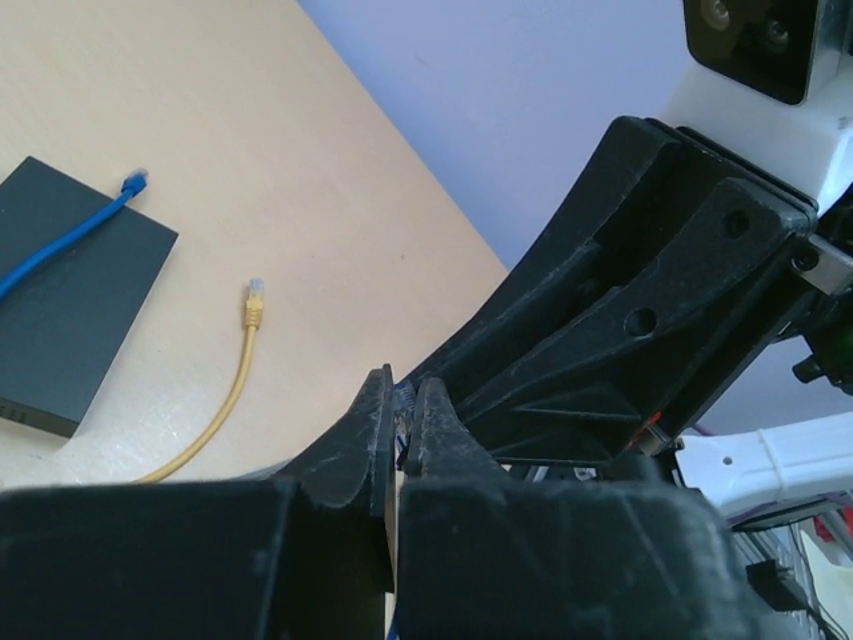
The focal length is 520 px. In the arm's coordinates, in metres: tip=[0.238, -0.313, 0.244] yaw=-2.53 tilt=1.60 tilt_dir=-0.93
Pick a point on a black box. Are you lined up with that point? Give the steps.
Black box: at (67, 319)
Spot straight below the gripper: (159, 574)
Gap right in the picture ~ -0.099 m
Gap up in the picture ~ 0.113 m
Picture right, in the arm's axes = (cos(yaw), sin(yaw)) = (cos(-2.53), sin(-2.53)) = (-0.819, -0.574)
Picture up, in the arm's axes = (-sin(yaw), cos(yaw)) = (0.574, -0.819)
Move = gap right * picture right + gap up * picture up = -0.099 * (-0.819, -0.574) + 0.113 * (0.574, -0.819) = (0.146, -0.036) m
Target = tip + move = (0.238, -0.313) + (0.146, -0.036) = (0.384, -0.349) m
Distance to move = sqrt(0.146**2 + (-0.036)**2) = 0.150 m
Lined up (within 0.02 m)? 0.150 >= 0.02, so no
